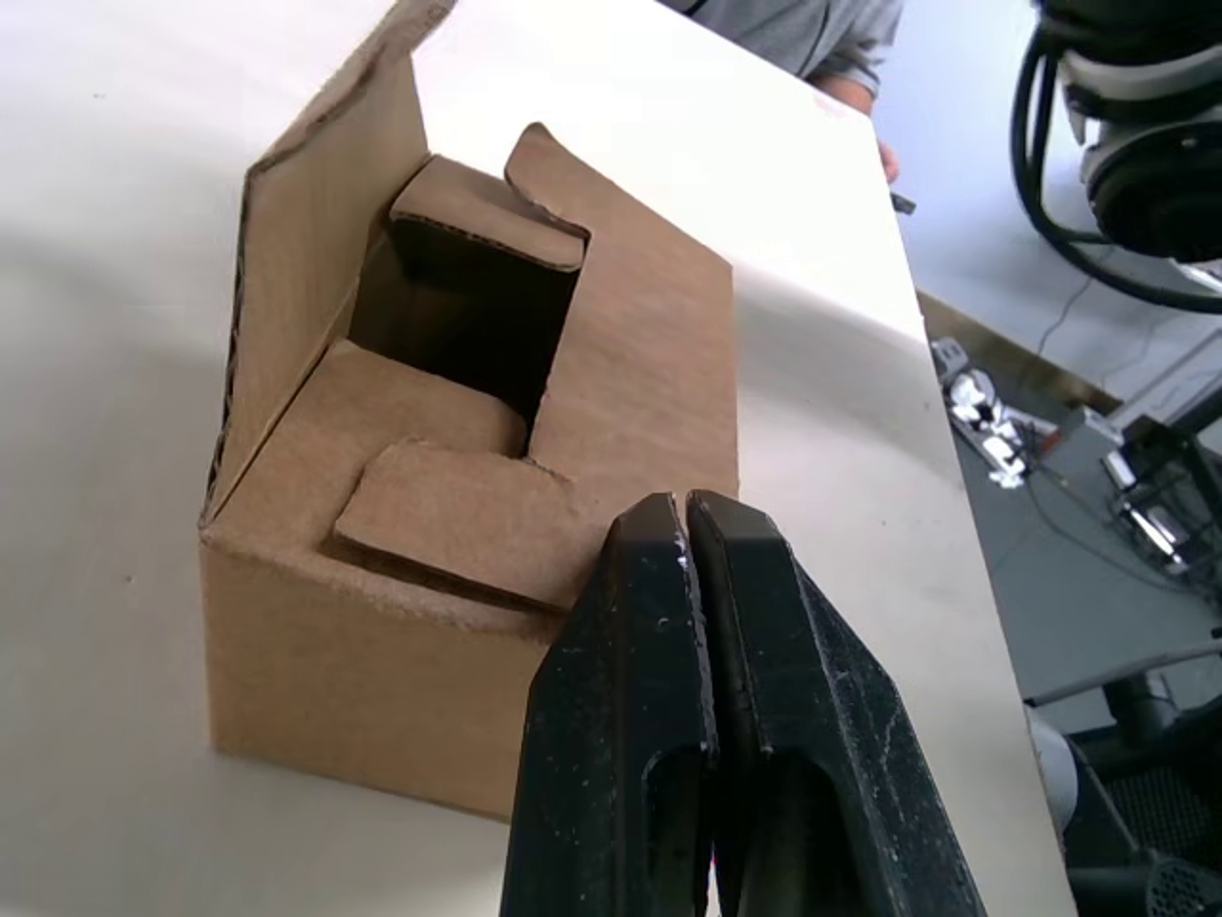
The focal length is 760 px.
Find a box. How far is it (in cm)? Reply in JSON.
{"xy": [375, 574], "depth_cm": 8.4}
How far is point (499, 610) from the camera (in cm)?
8.7
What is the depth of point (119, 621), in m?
0.120
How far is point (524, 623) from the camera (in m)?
0.086
